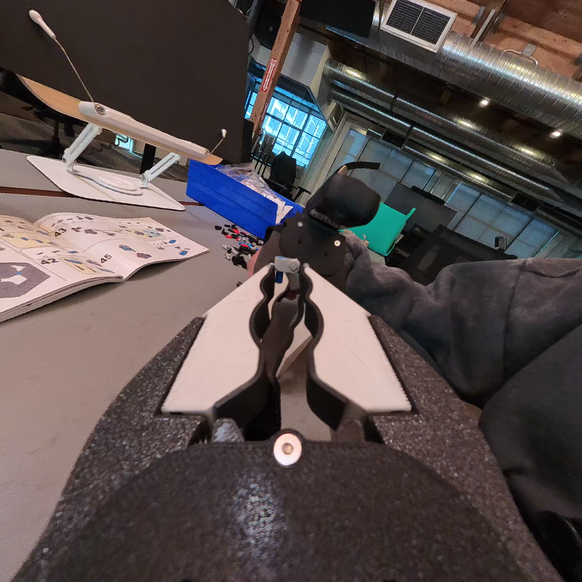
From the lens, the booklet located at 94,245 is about 28.3 centimeters away.
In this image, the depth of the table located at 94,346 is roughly 19.4 centimeters.
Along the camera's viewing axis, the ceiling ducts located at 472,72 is 272.1 centimeters out.
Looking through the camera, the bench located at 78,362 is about 17.9 centimeters away.
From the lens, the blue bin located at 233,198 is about 63.1 centimeters away.
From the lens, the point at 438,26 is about 256.1 centimeters away.
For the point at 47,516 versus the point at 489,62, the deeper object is the point at 489,62.
